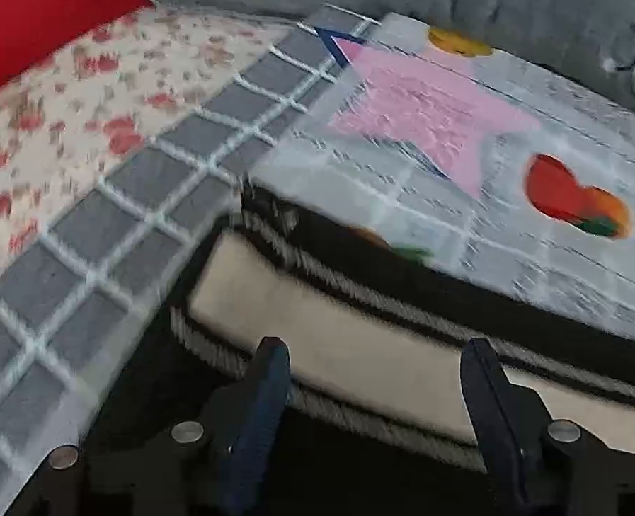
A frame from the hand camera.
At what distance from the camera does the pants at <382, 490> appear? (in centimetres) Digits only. 12.3
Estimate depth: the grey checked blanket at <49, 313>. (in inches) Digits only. 6.0
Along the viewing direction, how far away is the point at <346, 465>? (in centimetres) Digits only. 12.7
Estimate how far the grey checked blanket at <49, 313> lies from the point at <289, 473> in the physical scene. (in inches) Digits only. 4.4
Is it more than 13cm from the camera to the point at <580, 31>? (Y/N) Y
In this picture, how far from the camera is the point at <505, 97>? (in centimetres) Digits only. 27.7
